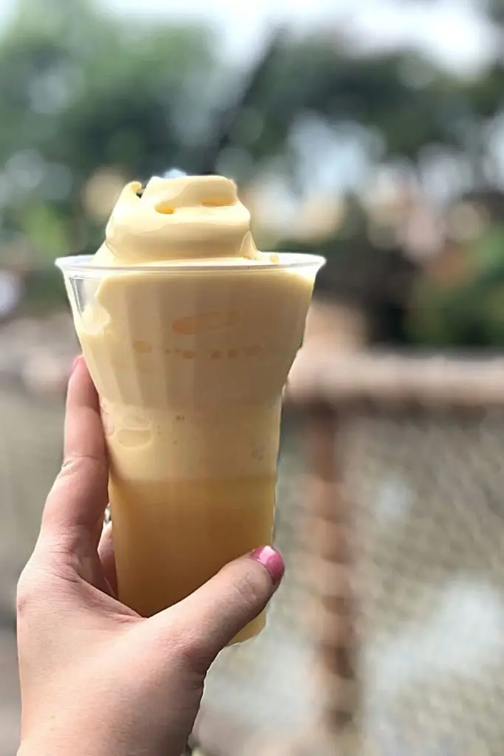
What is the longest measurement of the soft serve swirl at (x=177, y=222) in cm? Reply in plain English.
The estimated length of the soft serve swirl at (x=177, y=222) is 5.2 centimeters.
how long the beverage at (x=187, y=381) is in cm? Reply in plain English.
Measured end to end, the beverage at (x=187, y=381) is approximately 15.0 centimeters.
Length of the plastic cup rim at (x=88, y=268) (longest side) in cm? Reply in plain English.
Measured end to end, the plastic cup rim at (x=88, y=268) is approximately 9.5 centimeters.
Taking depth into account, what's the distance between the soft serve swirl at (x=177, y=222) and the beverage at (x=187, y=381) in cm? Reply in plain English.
The soft serve swirl at (x=177, y=222) and the beverage at (x=187, y=381) sit about 5.6 centimeters from each other.
